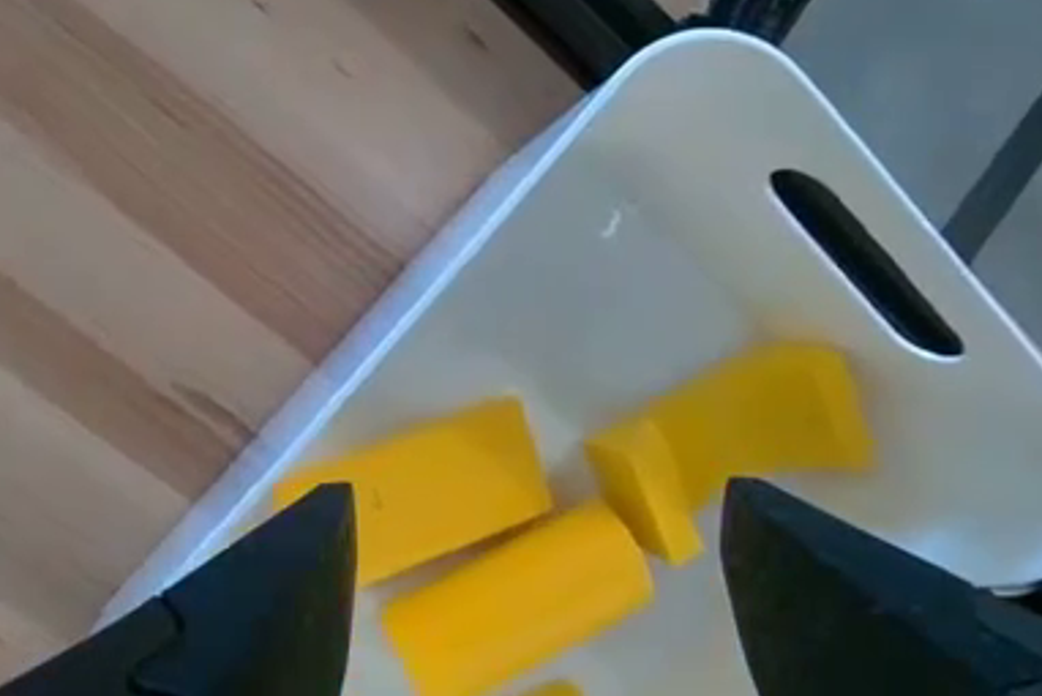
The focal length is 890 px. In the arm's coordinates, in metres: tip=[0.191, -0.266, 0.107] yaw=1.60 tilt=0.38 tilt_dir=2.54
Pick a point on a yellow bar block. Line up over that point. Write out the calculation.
Yellow bar block: pixel (451, 484)
Spot straight below the gripper: (398, 414)
Error right in the image ~ 0.011 m
Error up in the image ~ -0.016 m
Image right, in the arm's axes = (cos(yaw), sin(yaw)) = (cos(1.60), sin(1.60)) = (-0.029, 1.000)
Image up, in the arm's axes = (-sin(yaw), cos(yaw)) = (-1.000, -0.029)
Move = error right * image right + error up * image up = 0.011 * (-0.029, 1.000) + (-0.016) * (-1.000, -0.029) = (0.016, 0.011) m
Goal = tip + move = (0.191, -0.266) + (0.016, 0.011) = (0.207, -0.255) m
Length of the move = sqrt(0.016**2 + 0.011**2) = 0.019 m
Lined up before moving (within 0.02 m)? 0.019 < 0.02, so yes
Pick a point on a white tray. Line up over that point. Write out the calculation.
White tray: pixel (620, 263)
Spot straight below the gripper: (398, 414)
Error right in the image ~ 0.058 m
Error up in the image ~ 0.038 m
Image right, in the arm's axes = (cos(yaw), sin(yaw)) = (cos(1.60), sin(1.60)) = (-0.029, 1.000)
Image up, in the arm's axes = (-sin(yaw), cos(yaw)) = (-1.000, -0.029)
Move = error right * image right + error up * image up = 0.058 * (-0.029, 1.000) + 0.038 * (-1.000, -0.029) = (-0.040, 0.057) m
Goal = tip + move = (0.191, -0.266) + (-0.040, 0.057) = (0.151, -0.209) m
Length of the move = sqrt((-0.040)**2 + 0.057**2) = 0.070 m
Lined up before moving (within 0.02 m)? 0.070 >= 0.02, so no
